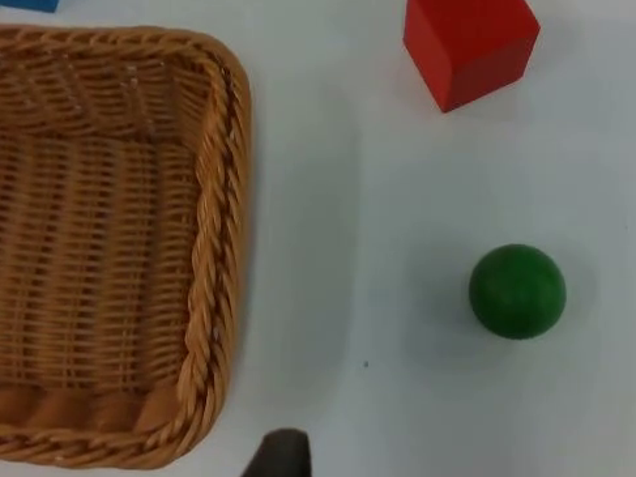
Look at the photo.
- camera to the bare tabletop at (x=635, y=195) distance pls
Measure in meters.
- 0.402 meters
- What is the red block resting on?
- a white surface
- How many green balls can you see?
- one
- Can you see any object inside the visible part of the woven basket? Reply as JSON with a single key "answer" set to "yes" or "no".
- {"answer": "no"}
